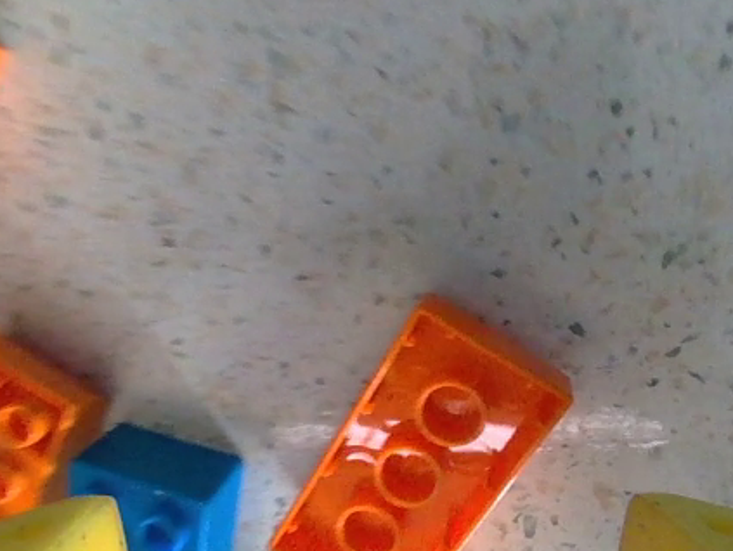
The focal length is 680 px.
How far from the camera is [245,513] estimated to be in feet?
0.51

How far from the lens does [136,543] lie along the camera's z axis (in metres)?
0.14

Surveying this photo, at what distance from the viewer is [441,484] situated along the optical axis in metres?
0.13

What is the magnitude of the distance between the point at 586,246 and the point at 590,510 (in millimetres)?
54

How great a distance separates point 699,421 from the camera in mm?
126

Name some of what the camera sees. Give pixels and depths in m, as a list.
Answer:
- orange brick (421,463): 0.131 m

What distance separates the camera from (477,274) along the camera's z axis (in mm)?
129

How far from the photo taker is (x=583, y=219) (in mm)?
122

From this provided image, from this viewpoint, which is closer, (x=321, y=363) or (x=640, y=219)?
(x=640, y=219)

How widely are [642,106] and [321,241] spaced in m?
0.06

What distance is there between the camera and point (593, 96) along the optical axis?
0.12 metres

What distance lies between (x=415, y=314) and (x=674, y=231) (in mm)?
48

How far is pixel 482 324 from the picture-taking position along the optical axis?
0.13 m

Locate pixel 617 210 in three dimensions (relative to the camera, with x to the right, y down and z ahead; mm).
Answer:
(45, -12, 120)

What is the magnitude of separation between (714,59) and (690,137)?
0.042 ft

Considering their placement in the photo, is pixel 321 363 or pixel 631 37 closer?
pixel 631 37

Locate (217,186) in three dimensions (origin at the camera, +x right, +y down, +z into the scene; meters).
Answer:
(-0.030, -0.018, 0.138)
